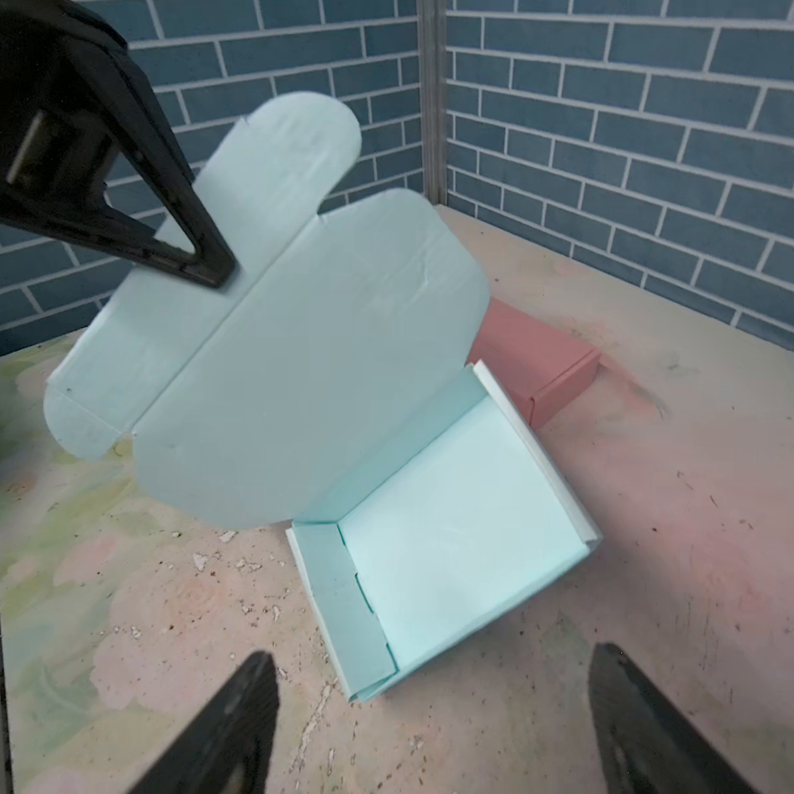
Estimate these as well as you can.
Is the pink box at column 541, row 363 supposed to come closer to the camera or go farther from the camera to get to the paper box at column 297, row 399? closer
Looking at the image, is the paper box at column 297, row 399 to the left or to the right of the gripper's fingertips? left
I need the paper box at column 297, row 399 at the pink box at column 541, row 363. Do I move it left or right in the picture? right
